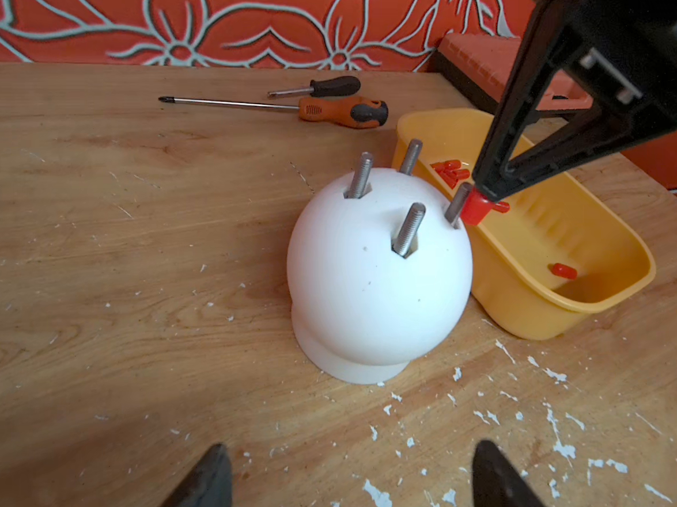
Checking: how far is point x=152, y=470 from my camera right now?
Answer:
209 mm
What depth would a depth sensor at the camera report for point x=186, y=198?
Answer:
337 mm
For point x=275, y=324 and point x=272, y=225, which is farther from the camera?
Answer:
Point x=272, y=225
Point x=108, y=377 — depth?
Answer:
232 mm
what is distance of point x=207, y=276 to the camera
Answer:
292 mm
